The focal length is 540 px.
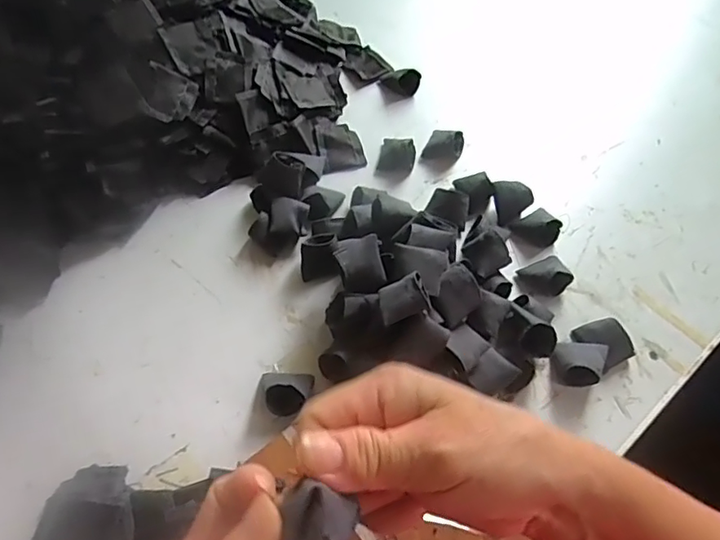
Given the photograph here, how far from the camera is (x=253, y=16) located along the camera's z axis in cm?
59.4

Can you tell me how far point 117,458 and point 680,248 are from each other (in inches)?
21.14

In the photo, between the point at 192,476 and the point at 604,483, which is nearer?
the point at 604,483

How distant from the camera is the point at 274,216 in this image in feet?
1.63

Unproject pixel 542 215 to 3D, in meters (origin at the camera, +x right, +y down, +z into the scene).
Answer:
(0.177, -0.053, 0.524)

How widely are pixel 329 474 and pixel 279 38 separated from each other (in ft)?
1.77

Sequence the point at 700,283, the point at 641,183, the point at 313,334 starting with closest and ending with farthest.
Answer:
1. the point at 313,334
2. the point at 700,283
3. the point at 641,183

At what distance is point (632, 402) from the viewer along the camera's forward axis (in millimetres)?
451

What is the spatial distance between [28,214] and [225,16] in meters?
0.28

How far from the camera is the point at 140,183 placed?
50.3 cm

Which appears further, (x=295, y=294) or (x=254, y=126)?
(x=254, y=126)

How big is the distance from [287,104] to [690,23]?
0.60m

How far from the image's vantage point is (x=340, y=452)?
0.20 meters

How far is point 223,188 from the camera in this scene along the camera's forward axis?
0.54 m

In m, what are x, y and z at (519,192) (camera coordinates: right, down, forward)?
(0.156, -0.075, 0.527)

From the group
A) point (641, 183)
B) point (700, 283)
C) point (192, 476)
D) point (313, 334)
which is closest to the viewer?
point (192, 476)

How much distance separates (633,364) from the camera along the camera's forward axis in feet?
1.53

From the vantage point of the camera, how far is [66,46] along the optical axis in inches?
20.05

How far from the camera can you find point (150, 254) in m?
0.50

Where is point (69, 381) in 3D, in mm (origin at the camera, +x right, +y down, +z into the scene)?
(-237, 91, 434)

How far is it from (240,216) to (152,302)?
11.6 cm

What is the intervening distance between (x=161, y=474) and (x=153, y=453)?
0.058 ft
